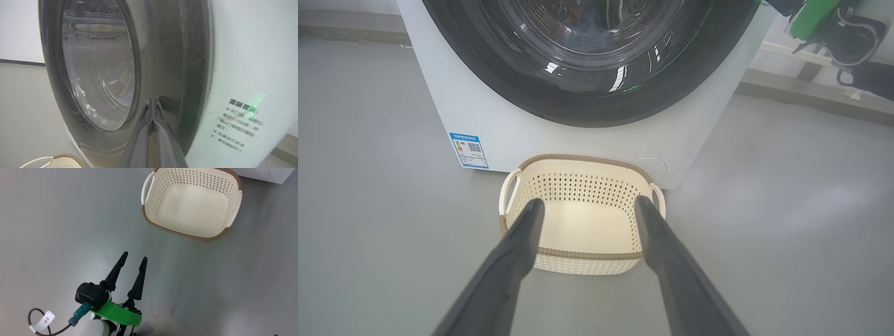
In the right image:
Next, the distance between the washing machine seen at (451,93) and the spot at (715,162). Best guess: 72.5 cm.
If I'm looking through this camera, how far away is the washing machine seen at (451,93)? Somewhere near 40.3 cm.
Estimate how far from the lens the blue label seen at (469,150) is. Somewhere near 50.8 cm.
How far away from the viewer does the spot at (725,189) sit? Maybe 63.2 cm.
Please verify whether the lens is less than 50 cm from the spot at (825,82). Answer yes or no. No
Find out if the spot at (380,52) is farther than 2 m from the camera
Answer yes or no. No
